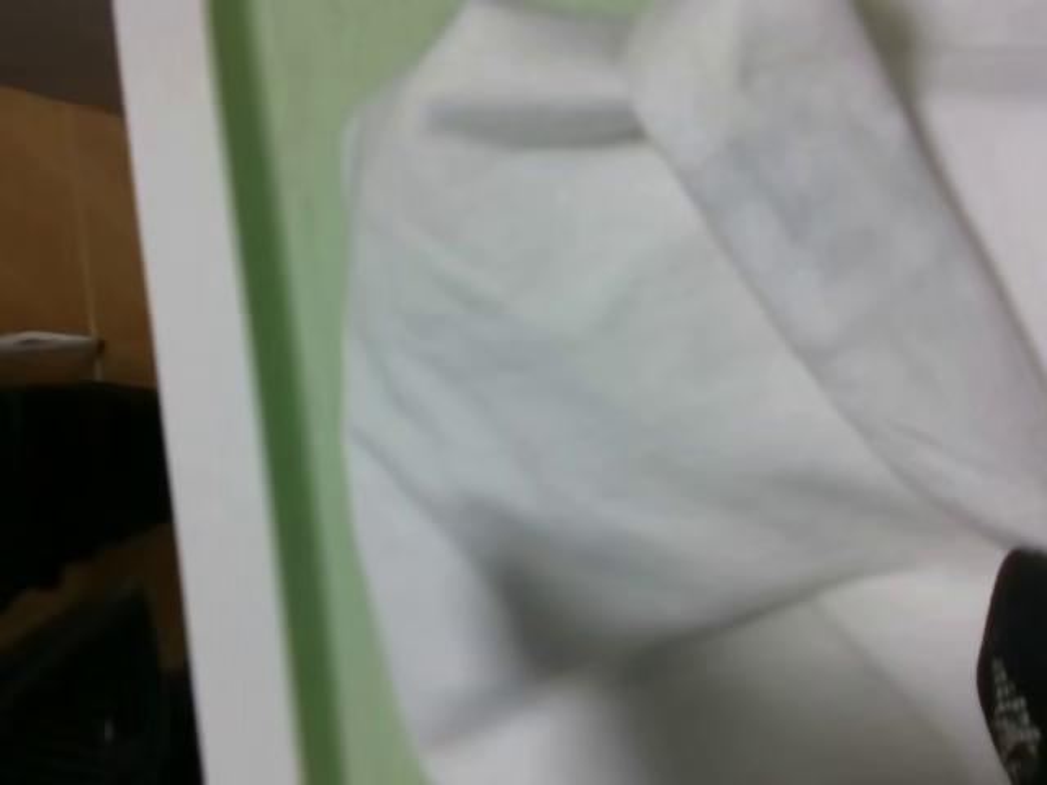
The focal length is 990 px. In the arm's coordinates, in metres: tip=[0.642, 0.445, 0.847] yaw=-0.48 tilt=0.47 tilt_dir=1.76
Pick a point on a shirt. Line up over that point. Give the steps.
Shirt: pixel (622, 426)
Spot straight below the gripper: (687, 512)
Error right in the image: about -0.015 m
Error up in the image: about 0.019 m
Image right, in the arm's axes = (cos(yaw), sin(yaw)) = (cos(-0.48), sin(-0.48)) = (0.887, -0.462)
Image up, in the arm's axes = (-sin(yaw), cos(yaw)) = (0.462, 0.887)
Move = error right * image right + error up * image up = -0.015 * (0.887, -0.462) + 0.019 * (0.462, 0.887) = (-0.005, 0.024) m
Goal = tip + move = (0.642, 0.445) + (-0.005, 0.024) = (0.637, 0.469) m
Distance to move = sqrt((-0.005)^2 + 0.024^2) = 0.025 m
Lined up before the move (within 0.02 m)? 0.025 >= 0.02, so no
